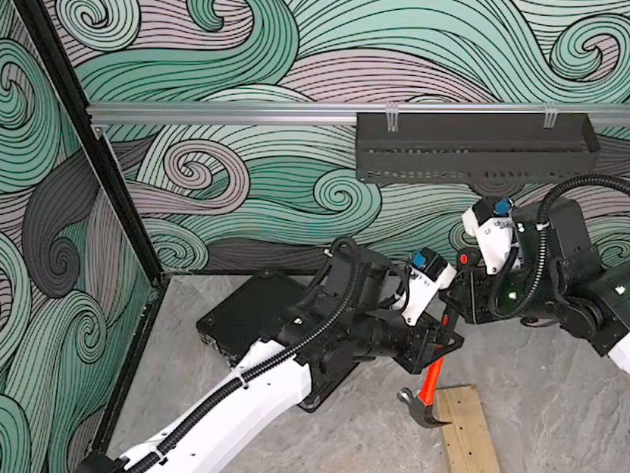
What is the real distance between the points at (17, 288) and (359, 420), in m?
0.581
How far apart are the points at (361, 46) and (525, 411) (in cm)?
69.1
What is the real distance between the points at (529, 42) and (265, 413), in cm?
74.0
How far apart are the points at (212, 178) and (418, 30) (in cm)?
48.8
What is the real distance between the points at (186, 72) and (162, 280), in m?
0.487
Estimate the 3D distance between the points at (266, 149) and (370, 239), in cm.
28.7
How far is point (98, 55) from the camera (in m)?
0.910
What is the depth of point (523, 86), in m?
0.951
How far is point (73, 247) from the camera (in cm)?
97.1
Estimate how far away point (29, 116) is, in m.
0.855
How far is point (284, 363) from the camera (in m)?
0.528
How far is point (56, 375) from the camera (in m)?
0.926
